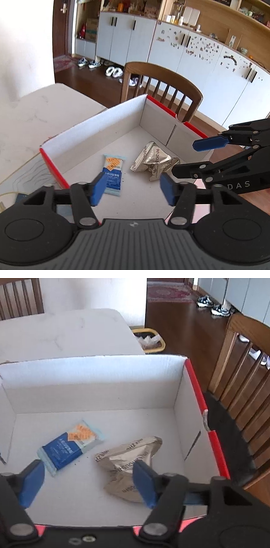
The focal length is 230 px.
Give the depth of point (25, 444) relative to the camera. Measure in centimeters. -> 31.5 cm.
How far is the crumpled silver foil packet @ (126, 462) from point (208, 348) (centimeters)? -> 184.5 cm.
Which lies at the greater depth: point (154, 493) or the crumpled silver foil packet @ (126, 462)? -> The crumpled silver foil packet @ (126, 462).
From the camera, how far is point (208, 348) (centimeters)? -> 187.2 cm.
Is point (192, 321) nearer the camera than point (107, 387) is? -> No.
